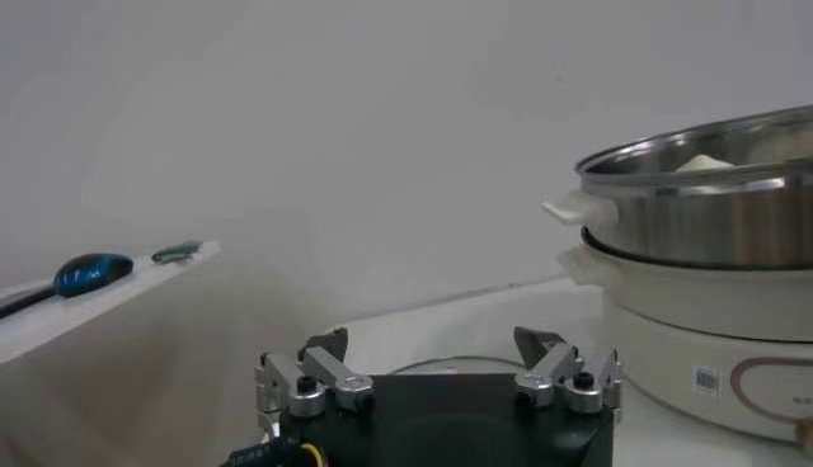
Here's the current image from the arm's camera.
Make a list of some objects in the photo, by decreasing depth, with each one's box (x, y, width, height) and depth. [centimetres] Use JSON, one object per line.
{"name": "green object", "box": [151, 241, 51, 24], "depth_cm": 57.8}
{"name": "blue spoon", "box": [0, 254, 133, 65], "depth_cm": 45.9}
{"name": "white shelf", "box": [0, 241, 220, 123], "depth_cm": 37.2}
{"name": "white shelf", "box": [343, 279, 470, 188], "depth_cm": 35.3}
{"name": "white electric cooker", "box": [544, 107, 269, 341], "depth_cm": 29.8}
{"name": "stainless steel steamer pot", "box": [544, 105, 269, 164], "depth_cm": 27.0}

